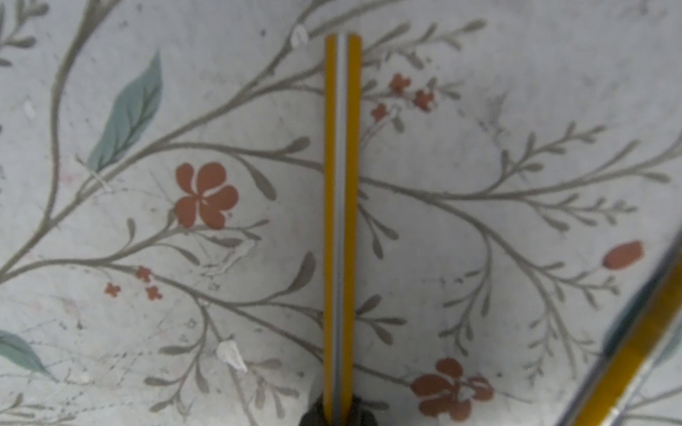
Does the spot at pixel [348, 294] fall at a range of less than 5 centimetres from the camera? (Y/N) N
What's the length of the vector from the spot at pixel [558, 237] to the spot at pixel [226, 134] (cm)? It's about 7.6 centimetres.
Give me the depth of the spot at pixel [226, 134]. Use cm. About 7.8 centimetres.
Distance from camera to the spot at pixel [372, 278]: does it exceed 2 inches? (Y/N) Y
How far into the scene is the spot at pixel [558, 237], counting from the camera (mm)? I'd estimate 78 millimetres.
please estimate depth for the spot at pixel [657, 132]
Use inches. The spot at pixel [657, 132] sits about 2.8 inches away.
